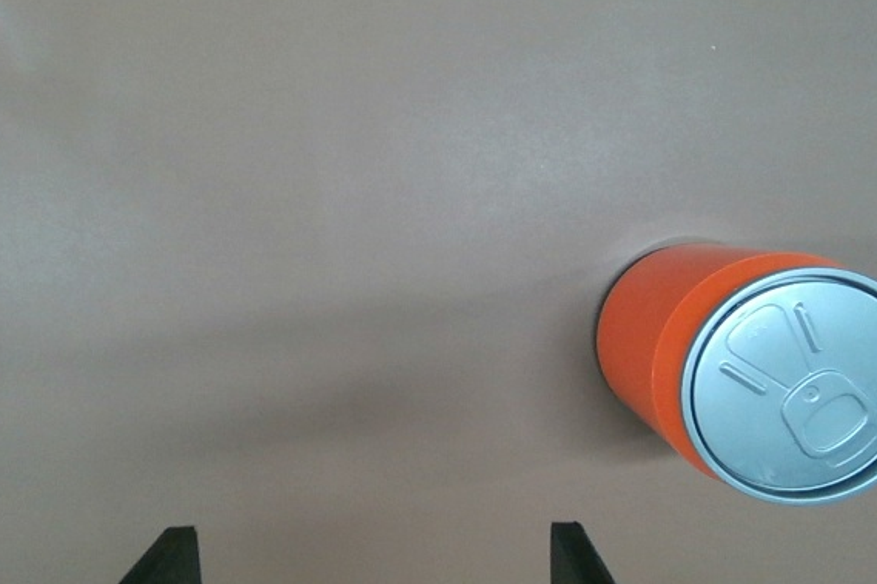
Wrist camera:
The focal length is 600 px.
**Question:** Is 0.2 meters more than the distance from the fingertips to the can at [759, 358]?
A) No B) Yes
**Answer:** A

